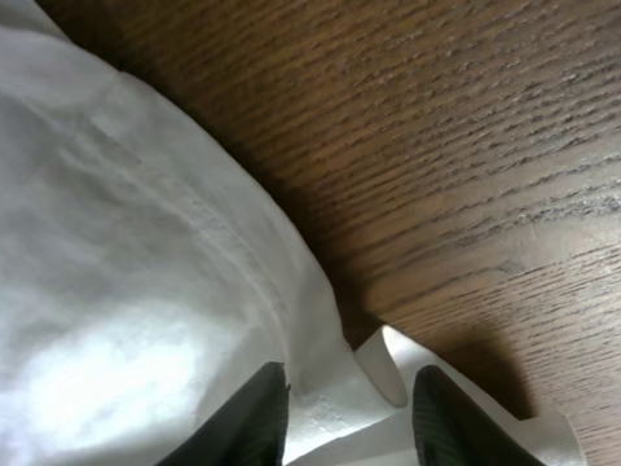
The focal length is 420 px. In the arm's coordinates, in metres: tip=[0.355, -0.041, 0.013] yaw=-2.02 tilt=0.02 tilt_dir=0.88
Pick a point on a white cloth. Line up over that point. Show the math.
White cloth: pixel (133, 282)
Where the gripper would land: (351, 327)
Gap right in the image ≈ -0.057 m
Gap up in the image ≈ 0.012 m
Image right, in the arm's axes = (cos(yaw), sin(yaw)) = (cos(-2.02), sin(-2.02)) = (-0.434, -0.901)
Image up, in the arm's axes = (-sin(yaw), cos(yaw)) = (0.901, -0.434)
Move = gap right × image right + gap up × image up = -0.057 × (-0.434, -0.901) + 0.012 × (0.901, -0.434) = (0.036, 0.046) m
New position = tip + move = (0.355, -0.041) + (0.036, 0.046) = (0.391, 0.005) m
Length of the move = √(0.036² + 0.046²) = 0.058 m
Lined up to begin with (within 0.02 m)? 0.058 ≥ 0.02, so no
